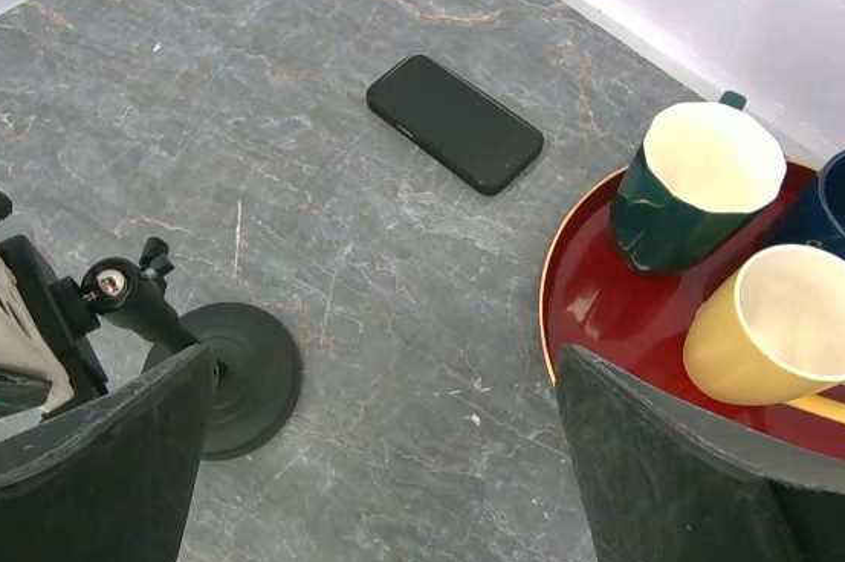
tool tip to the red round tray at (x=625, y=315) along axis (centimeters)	18
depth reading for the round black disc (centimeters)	41
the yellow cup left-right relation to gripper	right
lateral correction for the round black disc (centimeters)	left by 9
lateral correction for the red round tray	right
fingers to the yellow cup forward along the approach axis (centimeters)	11
